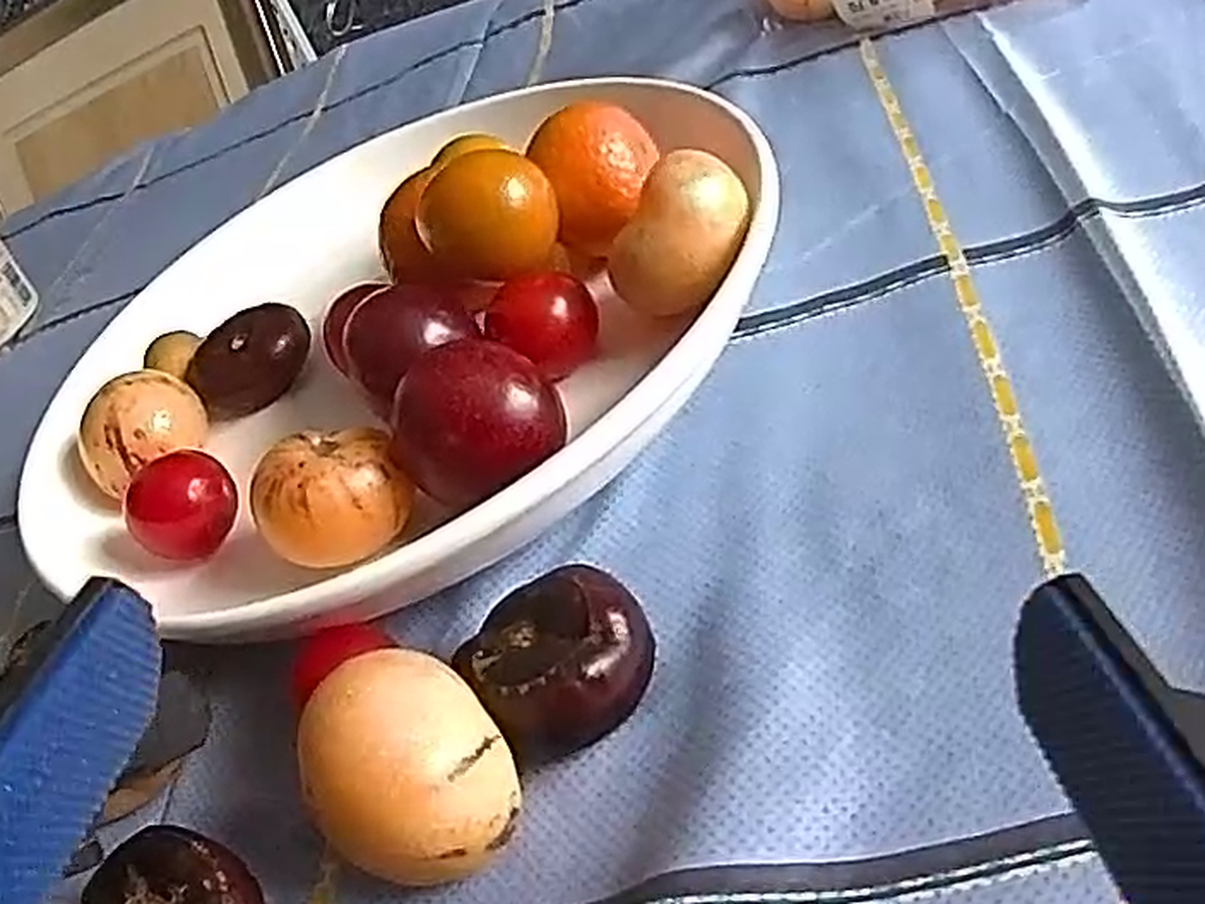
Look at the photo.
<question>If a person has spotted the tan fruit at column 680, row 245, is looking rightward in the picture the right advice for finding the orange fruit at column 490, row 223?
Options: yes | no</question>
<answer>no</answer>
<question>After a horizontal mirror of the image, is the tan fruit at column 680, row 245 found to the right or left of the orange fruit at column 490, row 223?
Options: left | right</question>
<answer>left</answer>
